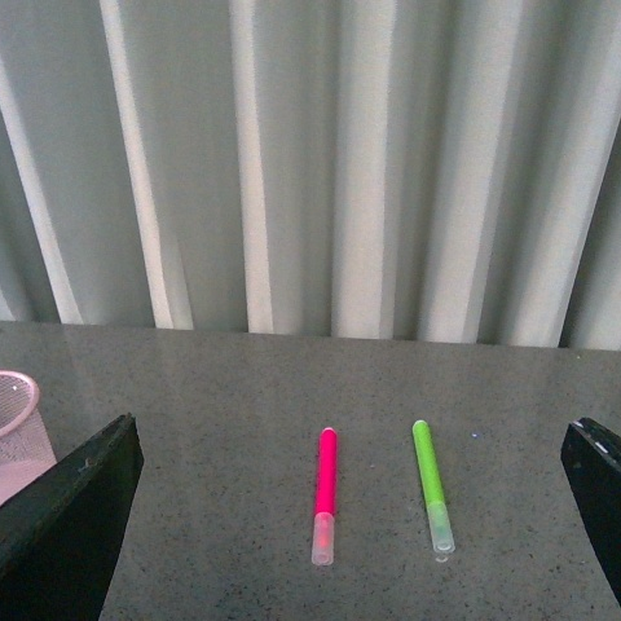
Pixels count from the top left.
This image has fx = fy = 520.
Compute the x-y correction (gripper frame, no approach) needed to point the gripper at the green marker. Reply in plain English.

Move the gripper 10.0 cm right and 26.4 cm down.

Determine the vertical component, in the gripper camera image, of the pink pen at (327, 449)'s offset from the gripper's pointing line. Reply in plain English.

Estimate: 26.5 cm down.

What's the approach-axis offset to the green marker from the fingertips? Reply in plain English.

Close to 22.6 cm.

